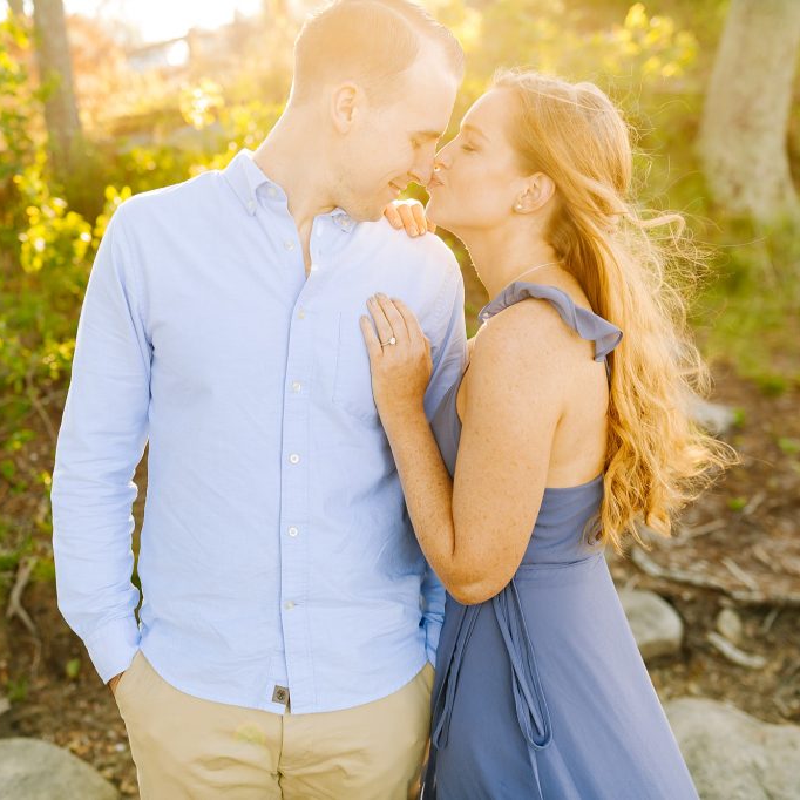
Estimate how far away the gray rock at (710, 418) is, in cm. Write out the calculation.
Edge pixels: (689, 404), (736, 419)
Physical size: about 31.1 cm
Size in pixels = sqrt((736 - 689)^2 + (419 - 404)^2) = 49 px
Focal length: about 920 px
Distance = focal length * physical size / size in pixels = 920 * 31.1 / 49 = 583.9 cm
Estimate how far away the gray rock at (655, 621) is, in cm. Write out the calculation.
Edge pixels: (632, 589), (658, 659)
Physical size: about 33.4 cm
Size in pixels = sqrt((658 - 632)^2 + (659 - 589)^2) = 75 px
Distance = focal length * physical size / size in pixels = 920 * 33.4 / 75 = 409.7 cm
